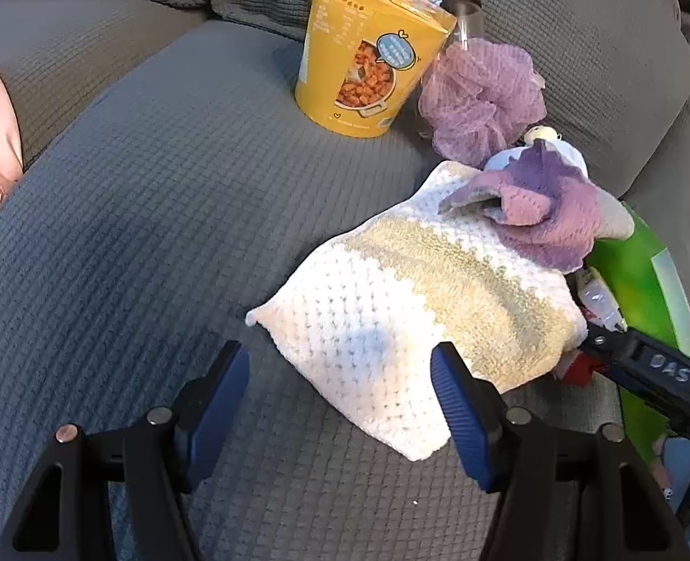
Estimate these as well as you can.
depth from camera for the purple cloth seen at x=545, y=208
Use millimetres. Number only.
=> 157
Tell me the distance from the viewpoint to the yellow noodle cup seen at x=365, y=61. Use millimetres. Number only.
=> 197
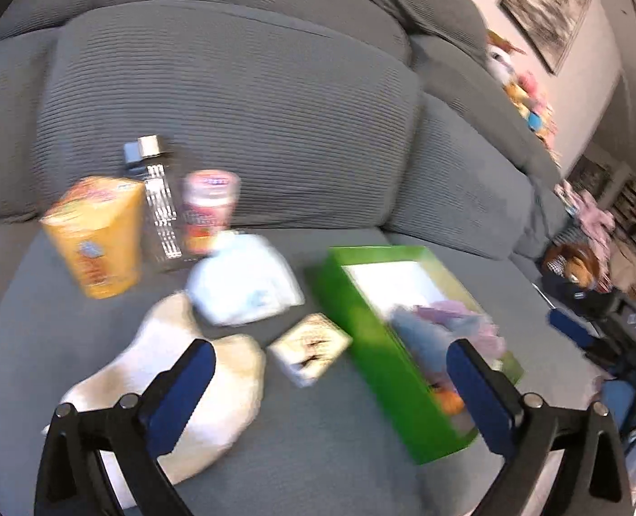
depth from camera for the pink-lidded can seen at x=209, y=208
Use millimetres. Number only.
=> 321
Tell me the distance from the viewpoint to the folded light blue cloth seen at x=247, y=278. Use millimetres. Number only.
=> 265
